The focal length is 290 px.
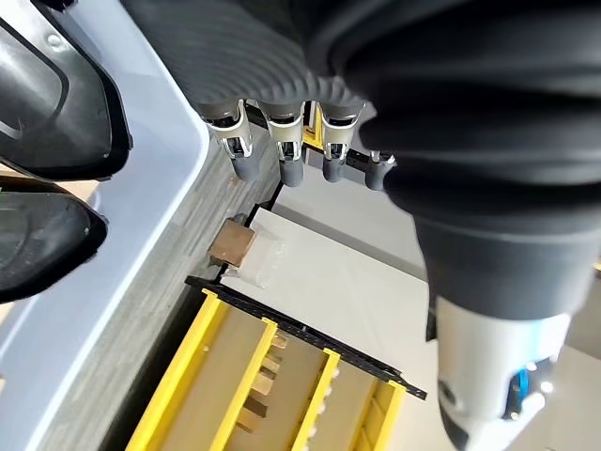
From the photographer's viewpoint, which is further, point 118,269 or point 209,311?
point 209,311

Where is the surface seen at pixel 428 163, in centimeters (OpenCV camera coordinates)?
(2.8, -1.8, 6.8)

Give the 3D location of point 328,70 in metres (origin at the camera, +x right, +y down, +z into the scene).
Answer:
(0.005, -0.041, 0.070)

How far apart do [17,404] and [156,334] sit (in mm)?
973

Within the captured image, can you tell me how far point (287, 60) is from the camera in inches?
3.22

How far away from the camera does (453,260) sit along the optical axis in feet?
0.238

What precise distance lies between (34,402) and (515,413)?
50.6 centimetres

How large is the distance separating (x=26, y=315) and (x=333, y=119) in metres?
0.467

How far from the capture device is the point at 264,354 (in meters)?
1.373

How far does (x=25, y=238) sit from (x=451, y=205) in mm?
421

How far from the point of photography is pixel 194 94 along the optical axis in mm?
103

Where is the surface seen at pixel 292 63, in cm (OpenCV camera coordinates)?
(-0.4, -5.0, 8.3)

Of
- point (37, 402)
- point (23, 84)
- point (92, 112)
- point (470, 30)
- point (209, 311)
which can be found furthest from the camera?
point (209, 311)

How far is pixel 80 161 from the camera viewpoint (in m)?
0.335

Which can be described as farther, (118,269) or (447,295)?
(118,269)

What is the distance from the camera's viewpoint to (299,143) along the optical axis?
0.524 ft

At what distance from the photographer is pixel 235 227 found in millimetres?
1503

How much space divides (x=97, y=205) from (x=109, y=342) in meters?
0.798

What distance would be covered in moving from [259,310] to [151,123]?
3.726 feet

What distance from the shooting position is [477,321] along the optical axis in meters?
0.076

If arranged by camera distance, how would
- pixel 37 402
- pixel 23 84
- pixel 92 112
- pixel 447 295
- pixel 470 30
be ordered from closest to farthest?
pixel 470 30
pixel 447 295
pixel 23 84
pixel 92 112
pixel 37 402

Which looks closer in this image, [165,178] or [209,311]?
[165,178]

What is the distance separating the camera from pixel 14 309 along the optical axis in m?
0.366
